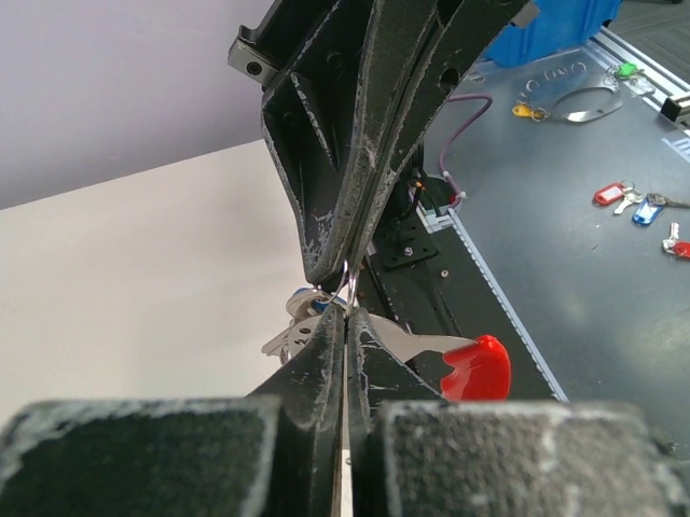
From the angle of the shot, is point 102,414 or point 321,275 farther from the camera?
point 321,275

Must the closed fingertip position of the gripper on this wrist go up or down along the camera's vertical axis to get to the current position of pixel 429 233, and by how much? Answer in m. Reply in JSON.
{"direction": "up", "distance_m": 0.051}

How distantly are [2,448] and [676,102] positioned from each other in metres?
0.859

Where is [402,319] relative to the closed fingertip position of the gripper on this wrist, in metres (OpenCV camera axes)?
(0.066, 0.052, 0.383)

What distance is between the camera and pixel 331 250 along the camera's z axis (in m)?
0.149

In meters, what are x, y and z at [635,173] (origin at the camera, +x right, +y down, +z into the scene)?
(0.398, -0.116, 0.624)

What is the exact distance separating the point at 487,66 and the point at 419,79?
77.5 centimetres

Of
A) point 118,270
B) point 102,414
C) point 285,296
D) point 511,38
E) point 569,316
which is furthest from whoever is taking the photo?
point 511,38

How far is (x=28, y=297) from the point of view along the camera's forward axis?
0.630 metres

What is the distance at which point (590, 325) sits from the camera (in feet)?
1.622

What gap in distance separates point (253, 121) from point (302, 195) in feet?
2.345

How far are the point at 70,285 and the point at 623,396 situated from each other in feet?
2.237

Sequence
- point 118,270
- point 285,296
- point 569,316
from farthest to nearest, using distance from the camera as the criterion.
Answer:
point 118,270
point 285,296
point 569,316

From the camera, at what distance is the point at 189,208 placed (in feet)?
2.304

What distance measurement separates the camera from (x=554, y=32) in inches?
31.29

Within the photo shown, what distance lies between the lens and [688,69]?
6.794 ft

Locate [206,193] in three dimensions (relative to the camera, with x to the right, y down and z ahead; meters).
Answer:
(-0.214, -0.101, 0.719)

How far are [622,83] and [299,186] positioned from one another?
0.795 m

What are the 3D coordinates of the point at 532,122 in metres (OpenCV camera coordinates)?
(0.292, -0.213, 0.717)

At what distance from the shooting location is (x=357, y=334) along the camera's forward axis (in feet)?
0.387

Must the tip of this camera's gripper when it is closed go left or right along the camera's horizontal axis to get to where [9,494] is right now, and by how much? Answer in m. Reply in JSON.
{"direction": "left", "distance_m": 0.023}

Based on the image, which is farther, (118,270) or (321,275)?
(118,270)

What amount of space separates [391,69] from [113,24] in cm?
67.8

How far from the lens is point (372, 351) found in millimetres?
104

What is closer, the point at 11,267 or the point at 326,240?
the point at 326,240

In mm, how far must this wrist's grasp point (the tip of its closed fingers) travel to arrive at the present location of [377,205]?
37

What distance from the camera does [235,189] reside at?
2.354 feet
